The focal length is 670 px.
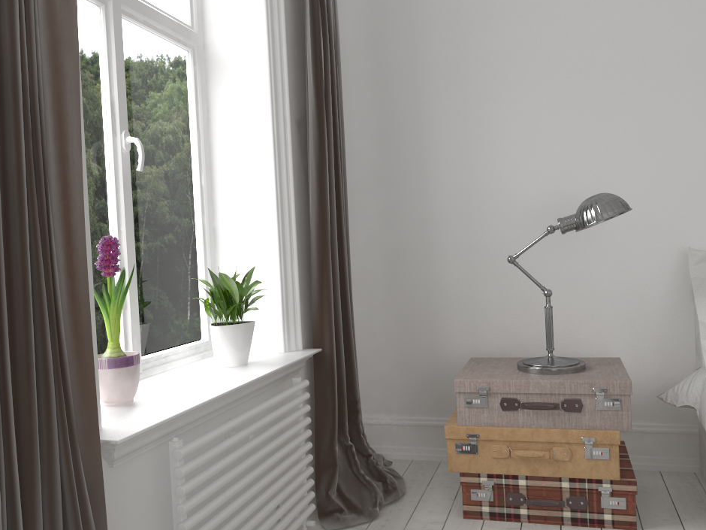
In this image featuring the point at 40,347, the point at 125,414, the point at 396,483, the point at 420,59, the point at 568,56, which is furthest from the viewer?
the point at 420,59

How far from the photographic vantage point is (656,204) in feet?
9.88

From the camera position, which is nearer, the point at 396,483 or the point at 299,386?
the point at 299,386

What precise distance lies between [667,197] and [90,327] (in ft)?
8.45

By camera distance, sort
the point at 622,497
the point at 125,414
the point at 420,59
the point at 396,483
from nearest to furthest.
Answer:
the point at 125,414 < the point at 622,497 < the point at 396,483 < the point at 420,59

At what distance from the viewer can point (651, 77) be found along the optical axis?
3.00 m

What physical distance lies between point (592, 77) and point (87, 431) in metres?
2.65

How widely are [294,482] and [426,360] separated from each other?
117 centimetres

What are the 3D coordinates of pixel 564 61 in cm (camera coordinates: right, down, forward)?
(99, -95, 311)

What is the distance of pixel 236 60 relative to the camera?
2.70 metres

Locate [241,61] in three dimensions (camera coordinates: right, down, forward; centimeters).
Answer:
(-45, -82, 270)

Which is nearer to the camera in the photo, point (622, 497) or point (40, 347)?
point (40, 347)

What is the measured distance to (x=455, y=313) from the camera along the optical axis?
130 inches

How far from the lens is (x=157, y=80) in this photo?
248cm

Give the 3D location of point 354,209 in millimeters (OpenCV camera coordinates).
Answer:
(10, -287, 3441)

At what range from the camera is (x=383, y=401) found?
11.3 feet

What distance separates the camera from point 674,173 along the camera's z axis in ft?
9.79

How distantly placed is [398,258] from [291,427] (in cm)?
111

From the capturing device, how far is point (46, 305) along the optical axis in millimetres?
1314

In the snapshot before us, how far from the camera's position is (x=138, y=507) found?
1.69 metres

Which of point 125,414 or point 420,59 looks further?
point 420,59

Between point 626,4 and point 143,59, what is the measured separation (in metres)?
2.14

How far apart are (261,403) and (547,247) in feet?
5.45
